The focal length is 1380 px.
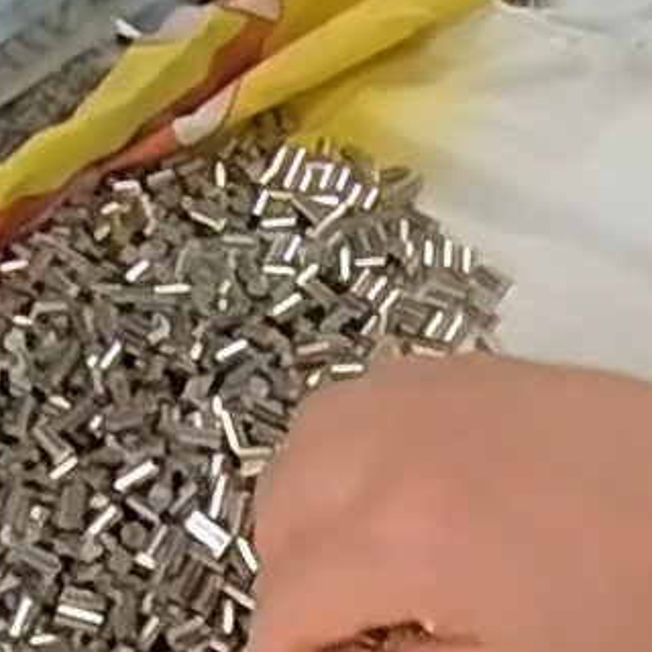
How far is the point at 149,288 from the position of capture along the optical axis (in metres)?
0.402

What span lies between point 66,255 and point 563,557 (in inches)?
8.37

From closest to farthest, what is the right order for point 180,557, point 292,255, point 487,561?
1. point 487,561
2. point 180,557
3. point 292,255

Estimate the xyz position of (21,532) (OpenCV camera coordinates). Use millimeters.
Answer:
(-74, 51, 347)

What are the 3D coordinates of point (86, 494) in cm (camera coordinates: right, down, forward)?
(-5.9, 4.2, 34.9)

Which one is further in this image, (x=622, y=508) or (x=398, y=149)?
(x=398, y=149)

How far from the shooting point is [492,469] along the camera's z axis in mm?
261

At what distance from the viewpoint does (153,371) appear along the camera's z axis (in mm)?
376

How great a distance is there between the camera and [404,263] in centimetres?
42.0

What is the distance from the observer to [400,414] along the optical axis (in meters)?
0.278

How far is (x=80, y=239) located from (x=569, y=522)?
0.214m

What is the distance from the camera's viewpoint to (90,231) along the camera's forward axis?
16.73 inches

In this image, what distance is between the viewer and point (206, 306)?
0.397 metres

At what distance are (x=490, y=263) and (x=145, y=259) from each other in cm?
10.4

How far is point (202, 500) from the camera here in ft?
1.142

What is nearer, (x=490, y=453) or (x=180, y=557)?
(x=490, y=453)

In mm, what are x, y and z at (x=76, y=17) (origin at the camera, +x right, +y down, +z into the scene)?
(-77, -95, 427)

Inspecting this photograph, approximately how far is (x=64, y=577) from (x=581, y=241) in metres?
0.182

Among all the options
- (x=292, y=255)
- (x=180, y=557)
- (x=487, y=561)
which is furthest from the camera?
(x=292, y=255)

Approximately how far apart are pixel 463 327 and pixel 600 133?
0.090 meters

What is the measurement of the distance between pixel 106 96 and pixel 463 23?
14.1cm

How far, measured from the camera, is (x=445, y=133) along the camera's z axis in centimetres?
45.6
